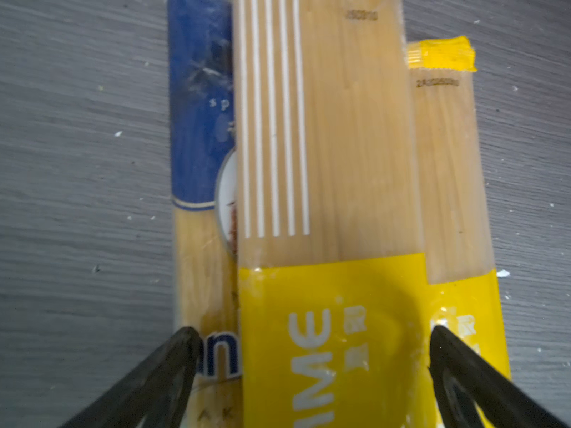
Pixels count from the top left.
Given the spot at (x=517, y=370) and the spot at (x=368, y=374), return the one closer to the camera. Format: JSON Answer: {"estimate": "spot at (x=368, y=374)"}
How far is the spot at (x=497, y=35) from where the picture was taken, in millimetres? Format: JSON Answer: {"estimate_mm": 156}
I'm trying to tell which is farther from the camera, the spot at (x=359, y=31) or the spot at (x=559, y=352). Format: JSON Answer: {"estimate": "spot at (x=559, y=352)"}
How far is the spot at (x=278, y=339) from where the picture was taken, in millimetres? Format: JSON Answer: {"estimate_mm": 90}
